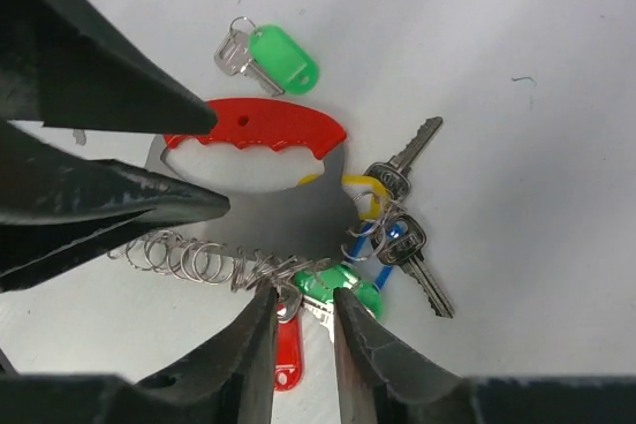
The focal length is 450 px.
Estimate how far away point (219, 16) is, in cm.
26.5
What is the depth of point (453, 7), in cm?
21.7
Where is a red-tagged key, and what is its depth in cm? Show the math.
Position in the image: (289, 358)
Endpoints: (288, 322), (288, 390)
Size in the image = 390 - 322 = 68 px
Physical size ≈ 3.2 cm
Depth = focal length * physical size / size in the image = 450 * 3.2 / 68 = 21.2 cm
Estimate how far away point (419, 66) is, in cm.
21.9
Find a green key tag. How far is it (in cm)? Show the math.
Position in the image: (281, 58)
Endpoints: (267, 74), (297, 43)
Size in the image = sqrt((297 - 267)^2 + (74 - 43)^2) = 43 px
Physical size ≈ 2.2 cm
Depth = focal length * physical size / size in the image = 450 * 2.2 / 43 = 23.0 cm
